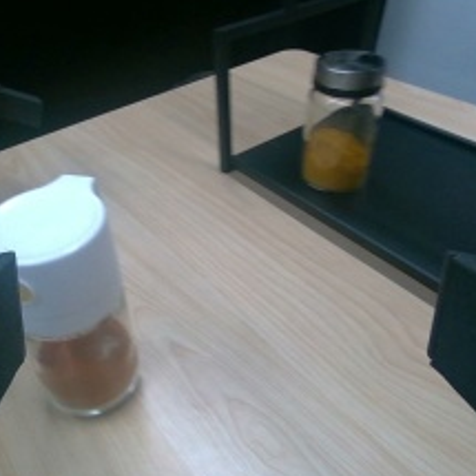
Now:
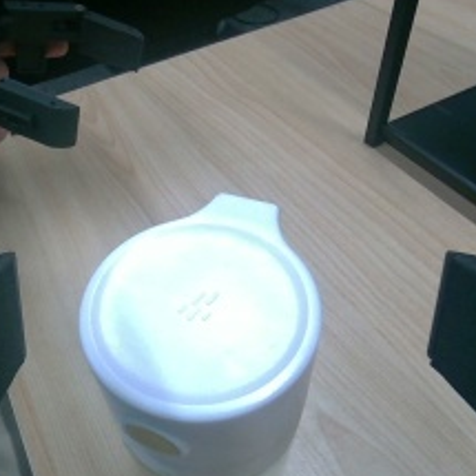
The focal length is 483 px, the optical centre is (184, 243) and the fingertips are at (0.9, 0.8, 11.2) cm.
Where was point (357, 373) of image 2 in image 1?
[199, 315]
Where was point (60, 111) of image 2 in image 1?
out of view
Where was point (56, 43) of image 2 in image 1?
out of view
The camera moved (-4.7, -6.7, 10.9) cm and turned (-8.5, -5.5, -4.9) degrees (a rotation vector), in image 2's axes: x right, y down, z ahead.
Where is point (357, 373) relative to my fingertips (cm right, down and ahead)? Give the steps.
Match in image 1: (199, 315)
Lens distortion: small
With the camera's turn undone = (199, 315) rotated by (8.5, 5.5, 4.9) degrees = (242, 246)
Parallax in y = 246 - 373 = -127 px
Pixels from centre = 246 - 243 = 3 px
Depth = (focal length · move down - pixels from centre · move ahead) / parallax = (483 · (-6.7) - 3 · 10.9) / (-127) = (-3236.1 - 32.7) / (-127) = -3268.8 / (-127) = 25.7 cm
Right of the camera = (x - centre x) · depth / focal length = (357 - 184) · 25.7 / 483 = 9.2 cm
Down from the camera = (y - centre y) · depth / focal length = (373 - 243) · 25.7 / 483 = 6.9 cm
From the fingertips = (right, down, depth) - fingertips = (9.2, 6.9, 25.7) - (0.9, 0.8, 11.2) = (8.3, 6.1, 14.5) cm
Between the fingers? no
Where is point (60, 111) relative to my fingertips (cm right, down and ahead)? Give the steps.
Match in image 1: out of view, so can't triangulate
Estimated depth ≈ 24.1 cm
Right of the camera = (x - centre x) · depth / focal length = (60 - 184) · 24.1 / 483 = -6.2 cm
Down from the camera = (y - centre y) · depth / focal length = (111 - 243) · 24.1 / 483 = -6.6 cm
From the fingertips = (right, down, depth) - fingertips = (-6.2, -6.6, 24.1) - (0.9, 0.8, 11.2) = (-7.1, -7.4, 12.9) cm
Between the fingers? no
